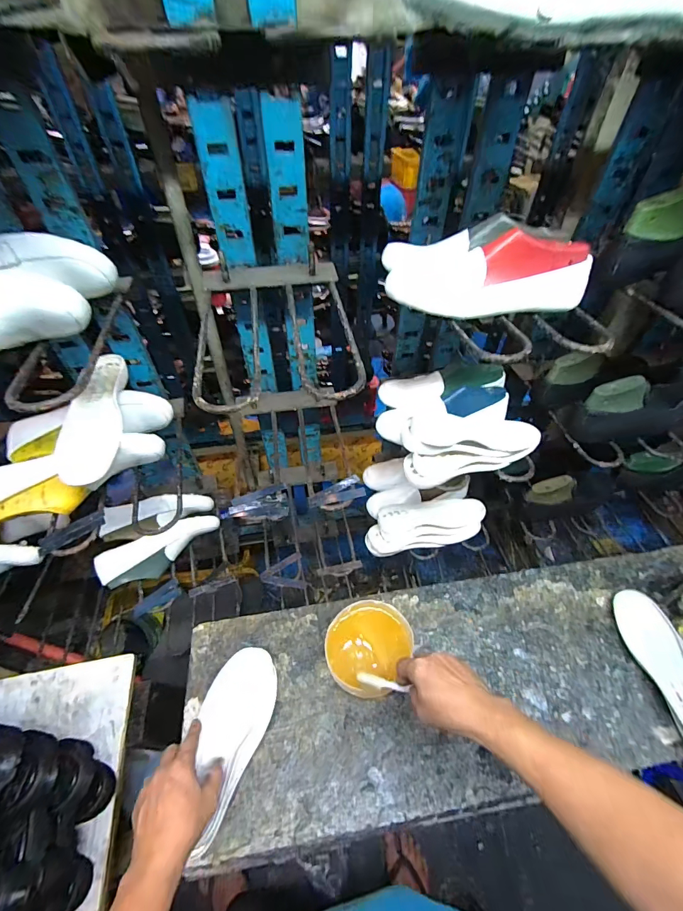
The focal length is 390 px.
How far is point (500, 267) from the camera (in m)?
0.459
